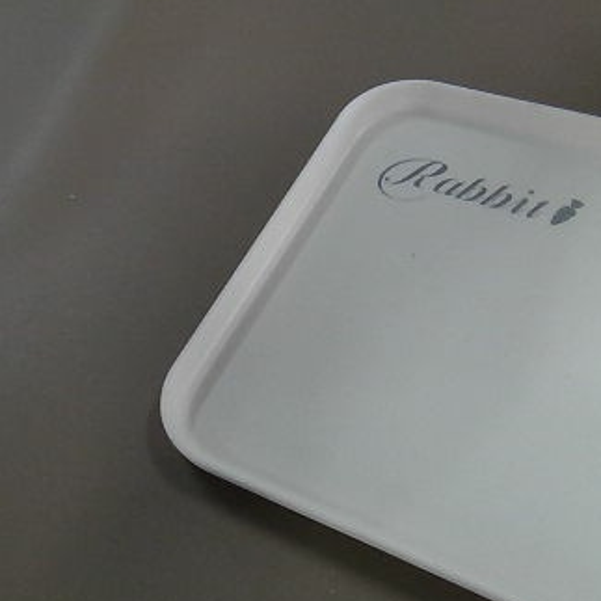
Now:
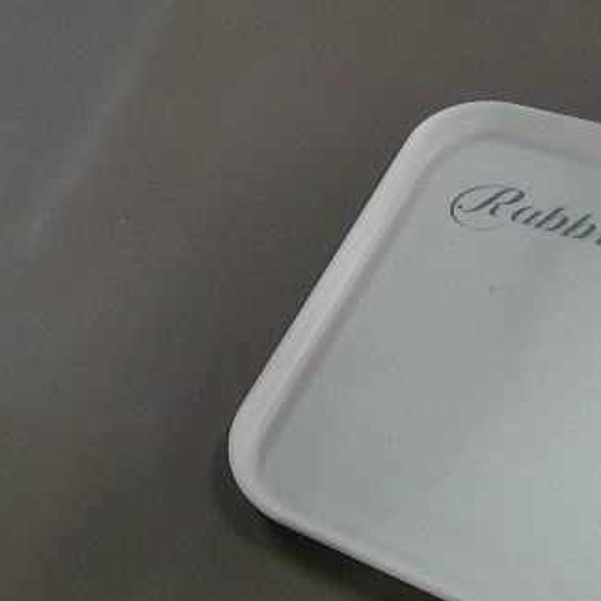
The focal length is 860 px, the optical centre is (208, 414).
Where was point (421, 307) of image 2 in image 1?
[347, 272]
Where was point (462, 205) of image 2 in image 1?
[389, 178]
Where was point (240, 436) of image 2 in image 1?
[173, 391]
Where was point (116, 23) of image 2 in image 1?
[72, 9]
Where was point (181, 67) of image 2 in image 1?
[132, 51]
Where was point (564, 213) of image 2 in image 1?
[483, 184]
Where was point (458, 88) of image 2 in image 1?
[391, 69]
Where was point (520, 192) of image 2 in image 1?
[443, 165]
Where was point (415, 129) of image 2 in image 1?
[347, 106]
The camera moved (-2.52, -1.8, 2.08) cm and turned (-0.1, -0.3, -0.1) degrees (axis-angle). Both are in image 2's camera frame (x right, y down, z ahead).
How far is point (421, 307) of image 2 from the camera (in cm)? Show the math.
In image 1: (347, 272)
Lens distortion: small
Without the rotation = (347, 272) rotated by (0.1, 0.3, 0.1) degrees = (352, 271)
Parallax in x = 352 − 421 = -69 px
Pixels from centre = 352 − 208 = 144 px
Depth = (focal length × move right − pixels from centre × move ahead) / parallax = (860 × (-2.52) − 144 × 2.08) / (-69) = (-2167.2 − 299.52) / (-69) = -2466.72 / (-69) = 35.7 cm
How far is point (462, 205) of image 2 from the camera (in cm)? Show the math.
In image 1: (389, 178)
Lens distortion: small
Without the rotation = (389, 178) rotated by (0.1, 0.3, 0.1) degrees = (394, 176)
Parallax in x = 394 − 462 = -68 px
Pixels from centre = 394 − 208 = 186 px
Depth = (focal length × move right − pixels from centre × move ahead) / parallax = (860 × (-2.52) − 186 × 2.08) / (-68) = (-2167.2 − 386.88) / (-68) = -2554.08 / (-68) = 37.6 cm
